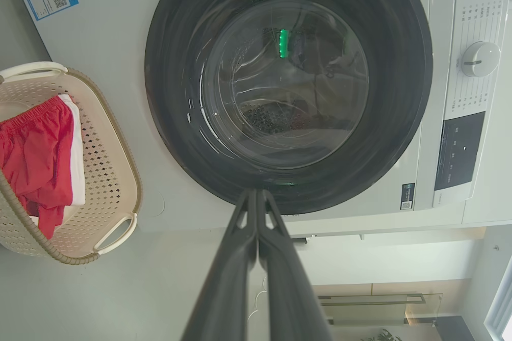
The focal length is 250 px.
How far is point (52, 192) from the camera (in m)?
0.376
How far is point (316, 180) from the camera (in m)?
0.437
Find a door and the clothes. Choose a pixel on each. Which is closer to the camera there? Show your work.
Door: pixel (170, 101), depth: about 42.2 cm
Clothes: pixel (35, 162), depth: about 36.1 cm
Comparison: 36.1 < 42.2
Answer: clothes
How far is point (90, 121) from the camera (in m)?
0.451
